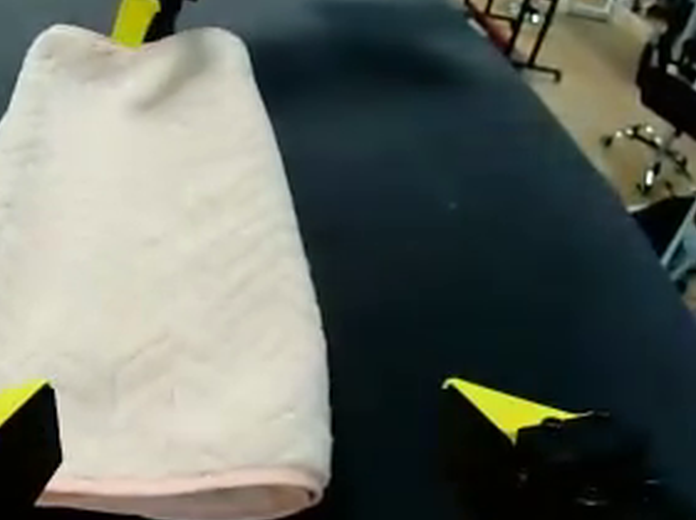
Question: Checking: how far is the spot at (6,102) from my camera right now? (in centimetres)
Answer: 33.4

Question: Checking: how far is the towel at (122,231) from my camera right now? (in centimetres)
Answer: 25.4

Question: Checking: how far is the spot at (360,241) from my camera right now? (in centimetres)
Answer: 33.2

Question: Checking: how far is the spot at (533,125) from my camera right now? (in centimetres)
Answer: 48.8

